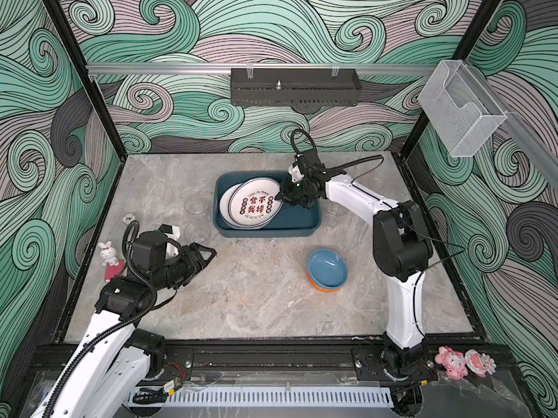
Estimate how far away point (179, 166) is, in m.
1.208
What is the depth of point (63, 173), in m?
0.902
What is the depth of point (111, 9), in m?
0.861
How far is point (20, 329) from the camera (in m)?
0.725
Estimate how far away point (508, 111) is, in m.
0.766
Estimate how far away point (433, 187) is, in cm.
110.7
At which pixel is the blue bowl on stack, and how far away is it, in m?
(327, 268), 0.864 m
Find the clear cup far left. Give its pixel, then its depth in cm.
(195, 205), 106.2 cm
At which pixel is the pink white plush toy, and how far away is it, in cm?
(481, 364), 72.4 cm
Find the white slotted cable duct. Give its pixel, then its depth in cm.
(336, 397), 70.9 cm
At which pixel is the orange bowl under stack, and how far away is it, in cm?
(331, 290), 84.4 cm
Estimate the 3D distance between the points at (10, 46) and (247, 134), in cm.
76.9
